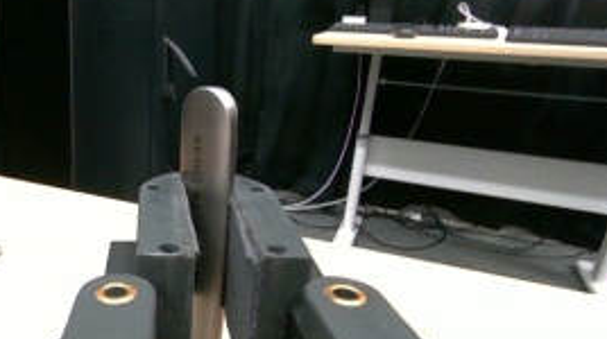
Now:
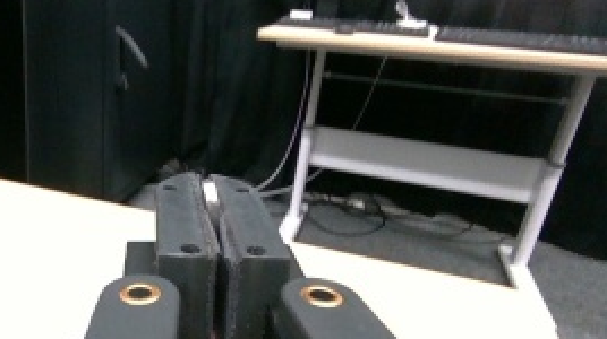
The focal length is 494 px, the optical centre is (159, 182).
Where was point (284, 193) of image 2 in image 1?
[335, 205]
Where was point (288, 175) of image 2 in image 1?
[341, 186]
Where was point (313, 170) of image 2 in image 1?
[367, 181]
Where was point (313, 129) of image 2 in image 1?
[368, 139]
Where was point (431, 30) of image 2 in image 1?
[500, 31]
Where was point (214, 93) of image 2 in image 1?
[260, 103]
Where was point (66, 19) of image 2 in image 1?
[114, 30]
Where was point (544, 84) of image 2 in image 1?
out of view
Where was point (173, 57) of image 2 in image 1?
[218, 67]
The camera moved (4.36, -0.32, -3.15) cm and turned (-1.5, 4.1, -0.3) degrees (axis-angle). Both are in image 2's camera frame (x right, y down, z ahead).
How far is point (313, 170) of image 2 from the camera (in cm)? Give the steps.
Match in image 1: (367, 181)
Lens distortion: small
Without the rotation = (367, 181) rotated by (1.5, -4.1, 0.3) degrees = (327, 169)
Parallax in x = 327 - 313 = 14 px
Pixels from centre = 327 - 159 = 168 px
Depth = (focal length * move right - pixels from centre * move ahead) / parallax = (494 * 4.36 - 168 * (-3.15)) / 14 = (2153.84 - (-529.2)) / 14 = 2683.04 / 14 = 191.6 cm
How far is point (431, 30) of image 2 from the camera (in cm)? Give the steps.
Match in image 1: (500, 31)
Lens distortion: small
Without the rotation = (500, 31) rotated by (1.5, -4.1, 0.3) degrees = (453, 26)
Parallax in x = 453 - 431 = 22 px
Pixels from centre = 453 - 159 = 294 px
Depth = (focal length * move right - pixels from centre * move ahead) / parallax = (494 * 4.36 - 294 * (-3.15)) / 22 = (2153.84 - (-926.1)) / 22 = 3079.94 / 22 = 140.0 cm
